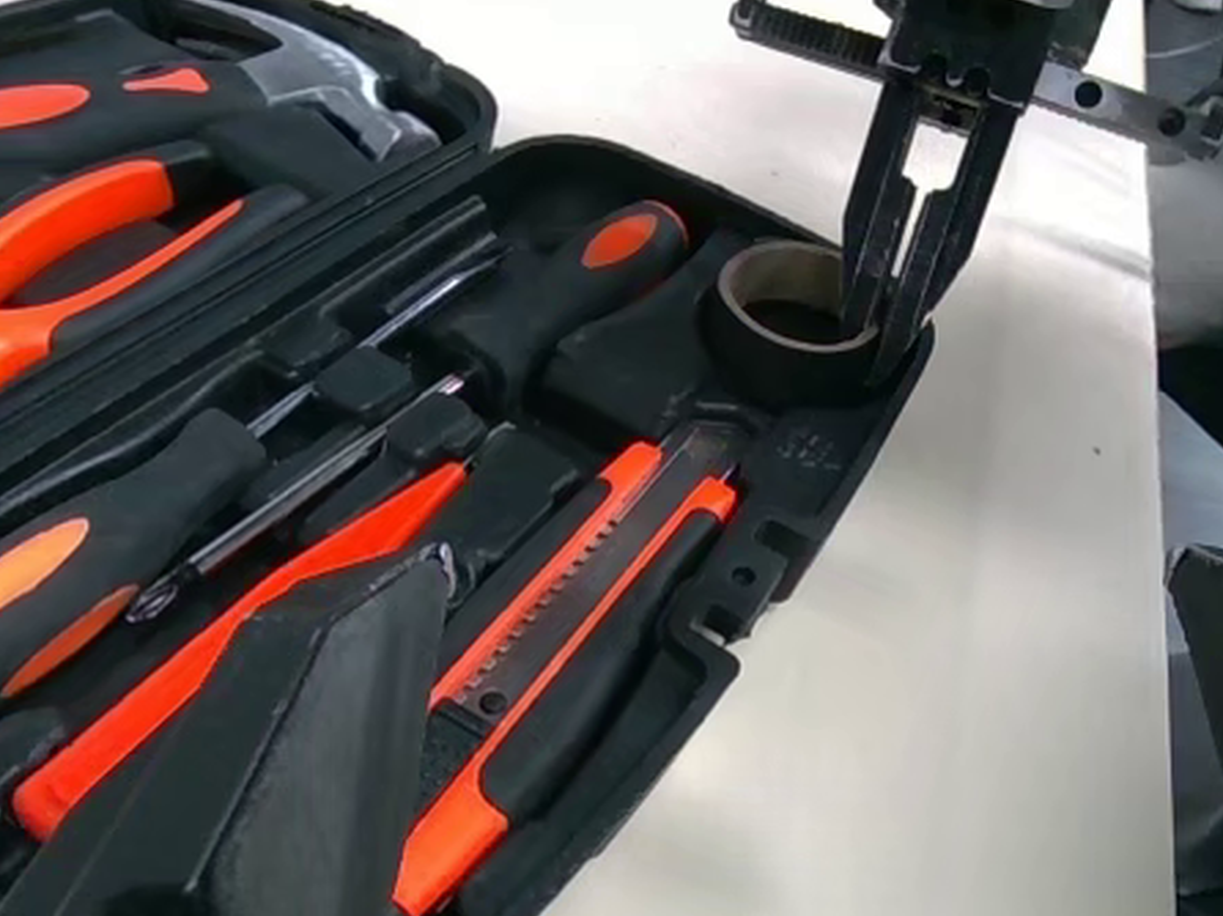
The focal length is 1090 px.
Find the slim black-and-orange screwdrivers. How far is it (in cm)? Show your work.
Position in the image: (80, 585)
Opposite edges: (23, 528), (98, 632)
Size in the image = √((98 - 23)² + (632 - 528)²) = 128 px
Physical size ≈ 2.4 cm
Depth = focal length × physical size / size in the image = 1090 × 2.4 / 128 = 20.4 cm
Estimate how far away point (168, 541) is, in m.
0.20
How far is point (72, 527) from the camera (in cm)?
19.6
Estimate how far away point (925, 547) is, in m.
0.27
